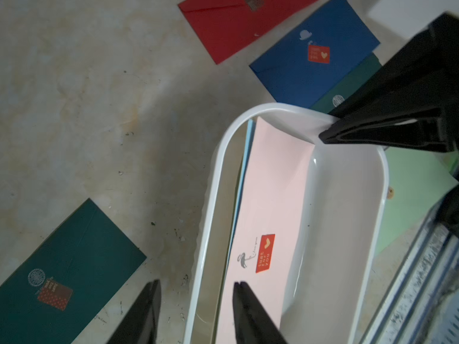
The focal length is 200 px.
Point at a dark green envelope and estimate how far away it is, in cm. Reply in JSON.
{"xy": [90, 258], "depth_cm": 26.5}
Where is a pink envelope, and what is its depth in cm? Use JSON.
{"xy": [265, 237], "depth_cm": 17.8}
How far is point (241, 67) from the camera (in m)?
0.323
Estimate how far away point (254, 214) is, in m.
0.163
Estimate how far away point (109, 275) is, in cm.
26.5
